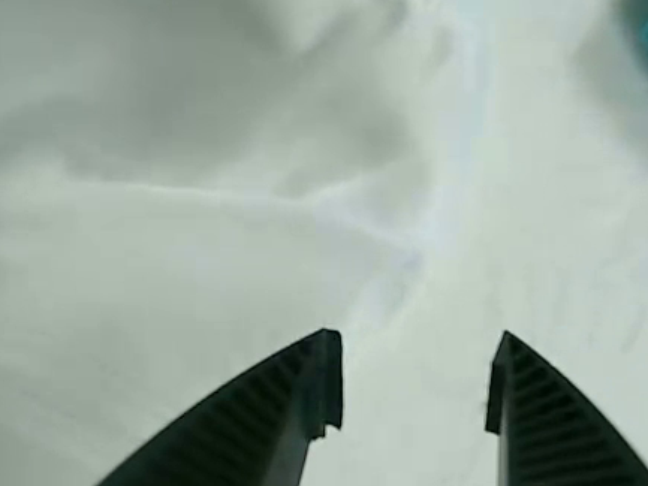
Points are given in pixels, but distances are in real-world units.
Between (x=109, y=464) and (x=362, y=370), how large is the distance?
8.6 cm

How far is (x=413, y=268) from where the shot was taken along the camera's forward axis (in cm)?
19.0

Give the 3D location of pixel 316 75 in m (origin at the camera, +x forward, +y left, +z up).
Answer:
(0.173, 0.002, 0.043)

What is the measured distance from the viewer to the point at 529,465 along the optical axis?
0.303 ft

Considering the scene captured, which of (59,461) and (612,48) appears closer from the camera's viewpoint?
(612,48)

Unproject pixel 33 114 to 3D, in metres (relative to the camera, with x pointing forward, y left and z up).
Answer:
(0.180, 0.075, 0.033)

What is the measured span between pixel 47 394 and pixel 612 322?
0.556 ft

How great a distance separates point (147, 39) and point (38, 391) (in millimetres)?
111

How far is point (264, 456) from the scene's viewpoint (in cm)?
9.9

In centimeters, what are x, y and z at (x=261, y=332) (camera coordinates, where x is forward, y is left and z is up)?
(19.9, 1.8, -2.6)

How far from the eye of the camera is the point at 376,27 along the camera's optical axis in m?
0.168

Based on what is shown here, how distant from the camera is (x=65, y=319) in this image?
20.1 cm

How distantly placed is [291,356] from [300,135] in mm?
73

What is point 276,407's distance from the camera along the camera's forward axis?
110 mm

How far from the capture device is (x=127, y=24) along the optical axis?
17.1cm

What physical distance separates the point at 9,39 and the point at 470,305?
14.0cm

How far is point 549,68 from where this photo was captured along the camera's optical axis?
0.170m

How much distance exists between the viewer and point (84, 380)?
20.7 centimetres

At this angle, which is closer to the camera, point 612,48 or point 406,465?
point 612,48

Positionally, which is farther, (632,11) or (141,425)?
(141,425)
